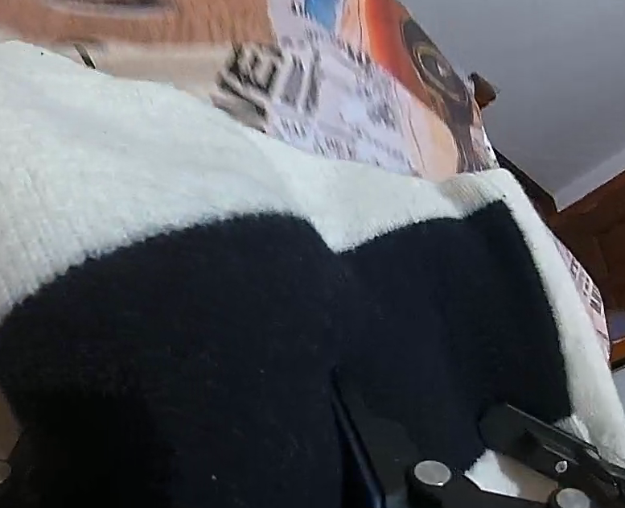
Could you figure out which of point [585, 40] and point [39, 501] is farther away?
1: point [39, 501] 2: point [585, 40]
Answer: 2: point [585, 40]
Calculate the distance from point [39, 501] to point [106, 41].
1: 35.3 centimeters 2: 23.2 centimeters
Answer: 1: 35.3 centimeters
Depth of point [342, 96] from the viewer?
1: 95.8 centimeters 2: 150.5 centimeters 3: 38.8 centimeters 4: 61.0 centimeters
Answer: 3: 38.8 centimeters
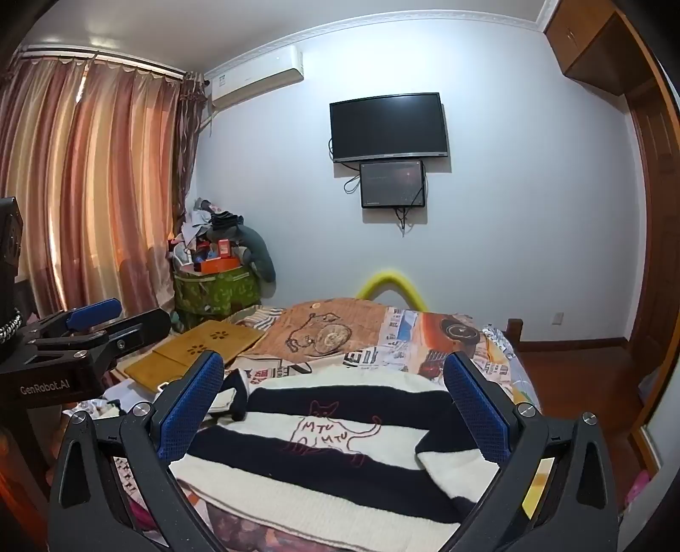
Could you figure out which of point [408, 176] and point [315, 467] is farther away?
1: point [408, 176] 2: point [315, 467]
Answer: 1: point [408, 176]
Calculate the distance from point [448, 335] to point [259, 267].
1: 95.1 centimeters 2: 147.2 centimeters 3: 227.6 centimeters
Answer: 2: 147.2 centimeters
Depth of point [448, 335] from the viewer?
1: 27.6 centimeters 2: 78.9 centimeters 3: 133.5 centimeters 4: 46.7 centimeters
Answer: 2: 78.9 centimeters
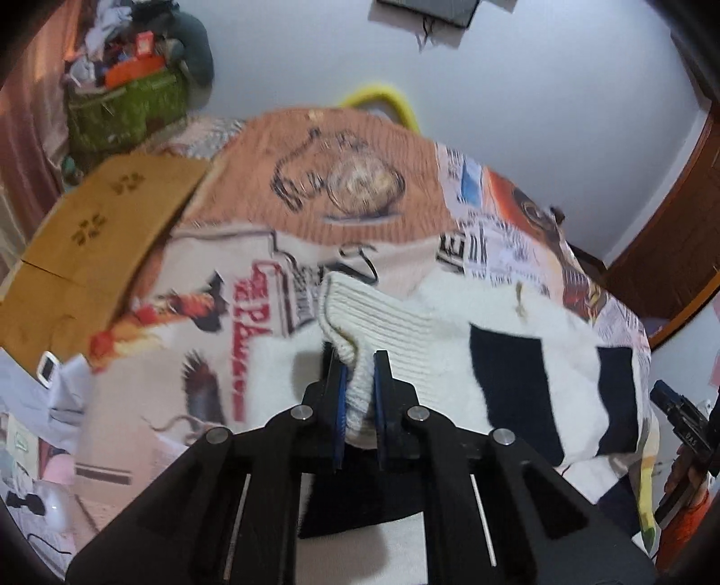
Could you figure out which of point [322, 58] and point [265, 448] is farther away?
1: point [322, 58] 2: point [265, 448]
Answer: 1: point [322, 58]
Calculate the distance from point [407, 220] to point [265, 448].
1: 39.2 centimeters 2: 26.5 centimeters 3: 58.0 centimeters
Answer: 1: 39.2 centimeters
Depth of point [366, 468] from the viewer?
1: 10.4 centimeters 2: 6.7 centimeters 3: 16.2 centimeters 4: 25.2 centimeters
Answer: 3: 16.2 centimeters
